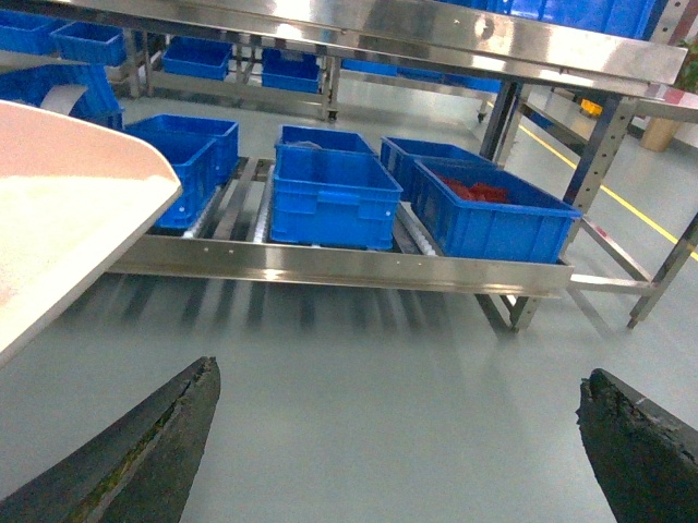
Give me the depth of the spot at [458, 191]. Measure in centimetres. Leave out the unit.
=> 139.7
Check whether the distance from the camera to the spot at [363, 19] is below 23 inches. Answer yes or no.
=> No.
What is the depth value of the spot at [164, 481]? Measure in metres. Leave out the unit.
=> 0.078
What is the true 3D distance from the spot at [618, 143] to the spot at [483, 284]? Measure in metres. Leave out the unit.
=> 0.533
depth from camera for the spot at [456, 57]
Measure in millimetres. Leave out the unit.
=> 870
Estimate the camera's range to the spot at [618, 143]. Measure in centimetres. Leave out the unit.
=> 116.7
